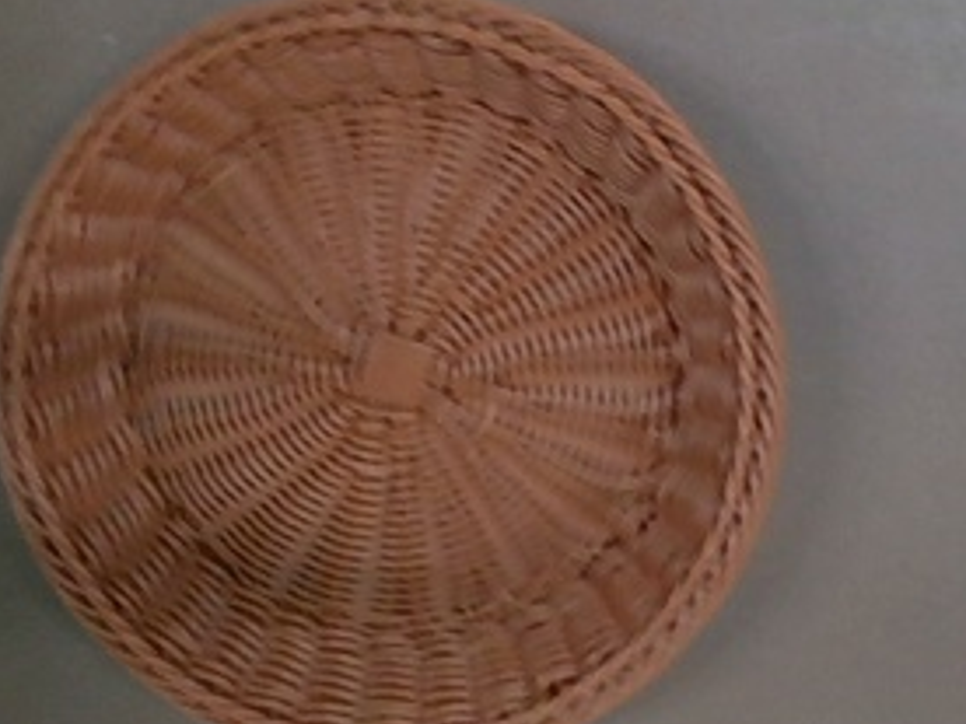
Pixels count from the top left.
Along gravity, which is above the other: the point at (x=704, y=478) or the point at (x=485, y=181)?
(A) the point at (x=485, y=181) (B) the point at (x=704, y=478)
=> (B) the point at (x=704, y=478)
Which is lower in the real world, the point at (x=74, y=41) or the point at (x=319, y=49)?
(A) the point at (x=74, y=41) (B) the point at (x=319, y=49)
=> (A) the point at (x=74, y=41)
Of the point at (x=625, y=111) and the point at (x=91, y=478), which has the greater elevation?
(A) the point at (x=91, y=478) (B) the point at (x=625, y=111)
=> (B) the point at (x=625, y=111)
